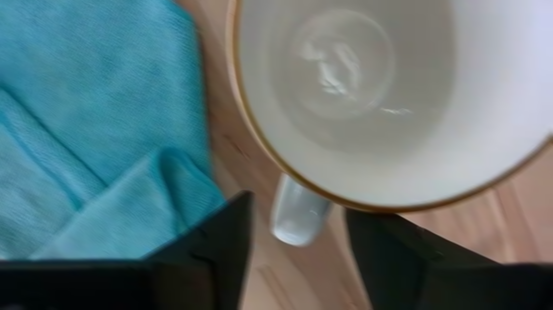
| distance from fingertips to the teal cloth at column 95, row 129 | 16.6 centimeters |
